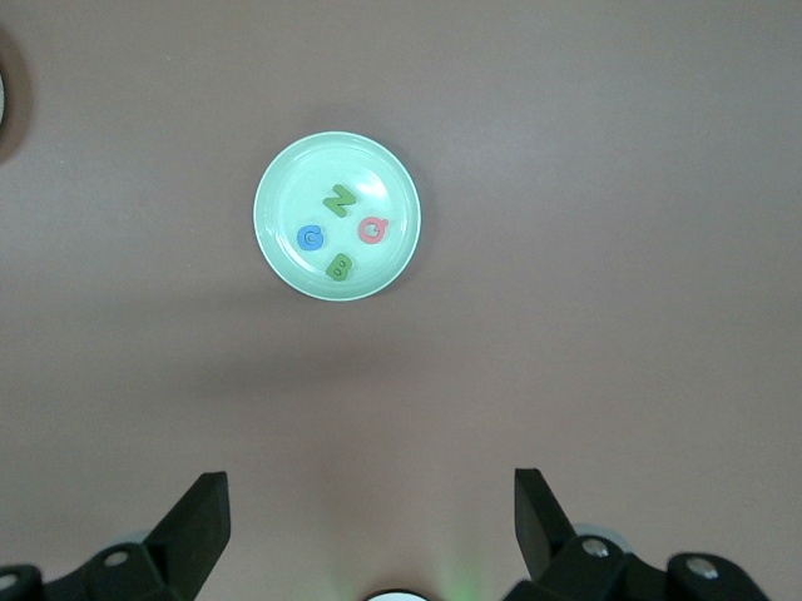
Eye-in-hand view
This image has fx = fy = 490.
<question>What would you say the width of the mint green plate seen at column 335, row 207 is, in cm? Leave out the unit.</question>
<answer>19.7</answer>
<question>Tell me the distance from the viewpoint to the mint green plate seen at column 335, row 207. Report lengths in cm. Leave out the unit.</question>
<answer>59.2</answer>
